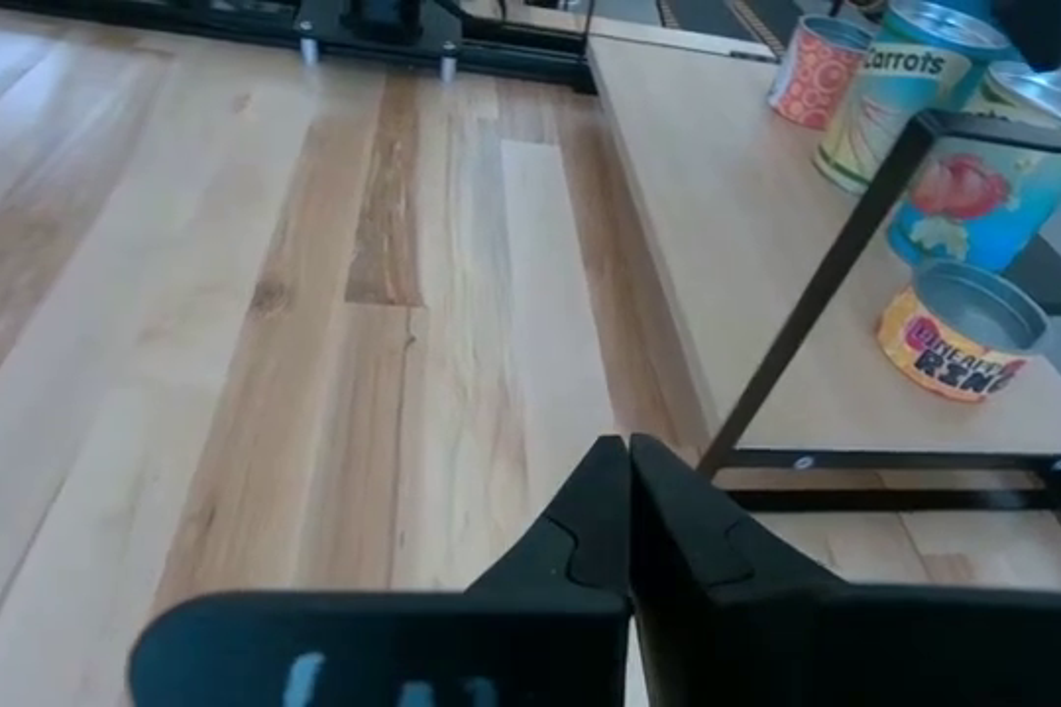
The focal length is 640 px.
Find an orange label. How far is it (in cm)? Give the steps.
Position in the image: (953, 366)
Opposite edges: (925, 385), (958, 332)
Apparent size = sqrt((958 - 925)^2 + (385 - 332)^2) = 62 px
Physical size ≈ 2.9 cm
Depth = focal length * physical size / apparent size = 640 * 2.9 / 62 = 29.9 cm
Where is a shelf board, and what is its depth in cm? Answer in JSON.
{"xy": [739, 207], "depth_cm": 37.5}
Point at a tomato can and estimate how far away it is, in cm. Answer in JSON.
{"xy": [822, 57], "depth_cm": 44.3}
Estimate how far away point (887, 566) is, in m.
0.274
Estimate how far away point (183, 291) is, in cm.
30.9
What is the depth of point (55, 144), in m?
0.367
